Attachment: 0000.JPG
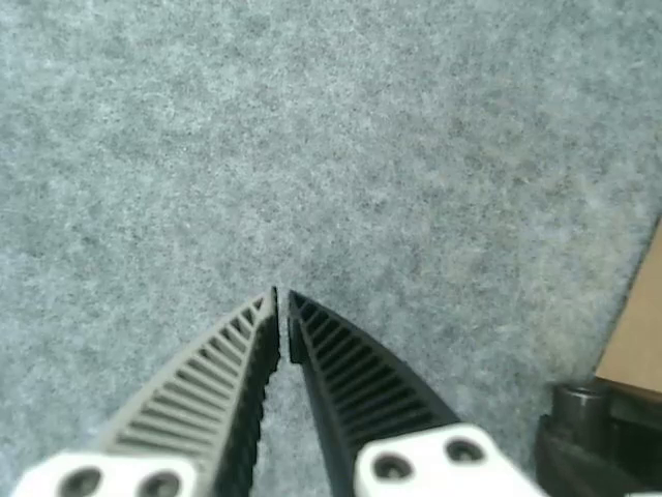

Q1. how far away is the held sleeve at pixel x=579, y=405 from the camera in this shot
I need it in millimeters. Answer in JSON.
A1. {"answer_mm": 148}

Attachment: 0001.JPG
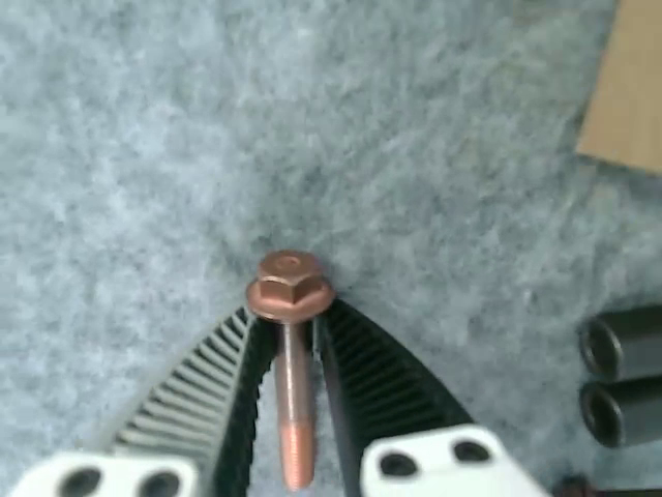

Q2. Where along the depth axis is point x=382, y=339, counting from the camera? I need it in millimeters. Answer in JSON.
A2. {"answer_mm": 105}

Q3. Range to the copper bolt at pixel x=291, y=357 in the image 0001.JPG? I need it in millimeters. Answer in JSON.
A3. {"answer_mm": 115}

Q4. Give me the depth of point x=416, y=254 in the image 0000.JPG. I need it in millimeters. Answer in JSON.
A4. {"answer_mm": 158}

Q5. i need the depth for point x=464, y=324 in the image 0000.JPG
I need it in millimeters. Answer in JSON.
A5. {"answer_mm": 158}

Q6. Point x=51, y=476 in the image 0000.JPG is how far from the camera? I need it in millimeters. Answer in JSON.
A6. {"answer_mm": 69}

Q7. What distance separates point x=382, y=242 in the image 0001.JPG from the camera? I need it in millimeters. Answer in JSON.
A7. {"answer_mm": 114}

